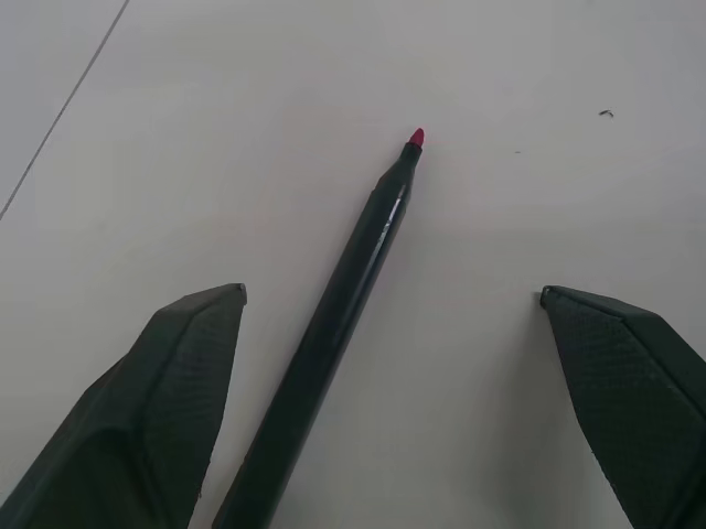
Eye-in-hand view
Operator: What distance is the surface at 595,324 from the camera at? Spell it out.
Robot: Seventy-nine millimetres.
Operator: Estimate the distance from the camera to the surface at 423,224. Spell it out.
Robot: One hundred fifteen millimetres.
Operator: What is the depth value of the surface at 242,483? Spell it out.
Robot: Ninety-three millimetres.
Operator: I need to know: is the surface at 491,353 over 200 millimetres from the camera? Return a boolean.
Robot: False
Operator: Please verify whether the lens is less than 50 millimetres from the surface at 474,289. Return a boolean.
Robot: False
Operator: Depth to the surface at 458,393, please. Spell it out.
Robot: Ninety-nine millimetres.
Operator: Check whether the distance from the camera to the surface at 322,443 is below 40 millimetres. Return a boolean.
Robot: False
